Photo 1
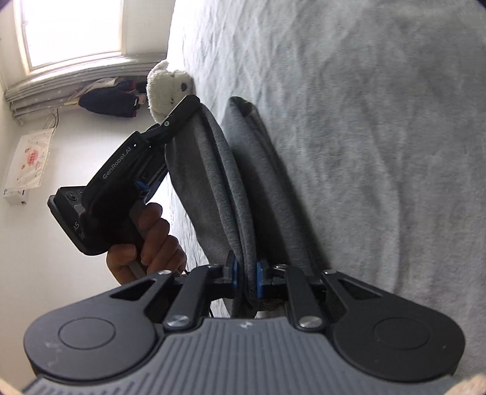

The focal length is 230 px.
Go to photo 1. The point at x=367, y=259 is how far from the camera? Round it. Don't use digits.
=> Ten centimetres
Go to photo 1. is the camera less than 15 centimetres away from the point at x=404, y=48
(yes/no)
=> Yes
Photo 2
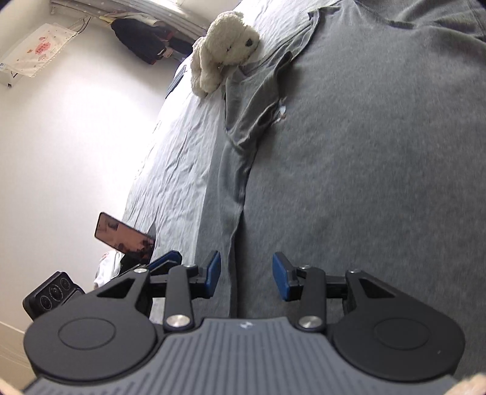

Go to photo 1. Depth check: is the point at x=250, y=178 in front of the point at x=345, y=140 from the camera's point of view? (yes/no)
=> No
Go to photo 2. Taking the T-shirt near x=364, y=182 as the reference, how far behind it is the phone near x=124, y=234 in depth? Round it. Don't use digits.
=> Thirty-four centimetres
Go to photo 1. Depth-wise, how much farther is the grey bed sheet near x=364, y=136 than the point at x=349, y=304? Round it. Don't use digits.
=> Four centimetres
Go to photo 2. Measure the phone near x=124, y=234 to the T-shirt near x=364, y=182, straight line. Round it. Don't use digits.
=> Fifty-one centimetres
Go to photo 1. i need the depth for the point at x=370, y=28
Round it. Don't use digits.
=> Seven centimetres
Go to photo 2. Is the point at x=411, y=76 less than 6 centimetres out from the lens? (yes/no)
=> No
